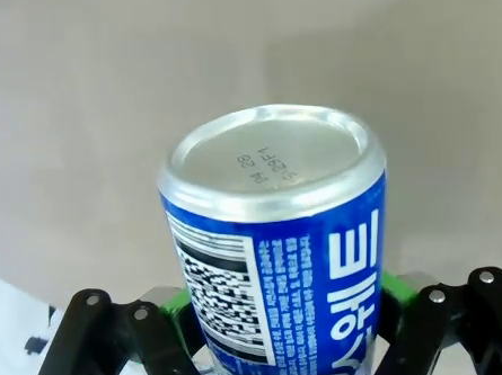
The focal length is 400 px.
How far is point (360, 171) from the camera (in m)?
0.079
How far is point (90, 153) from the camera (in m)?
0.210
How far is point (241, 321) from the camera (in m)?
0.086
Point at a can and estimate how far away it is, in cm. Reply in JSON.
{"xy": [272, 189], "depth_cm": 7.5}
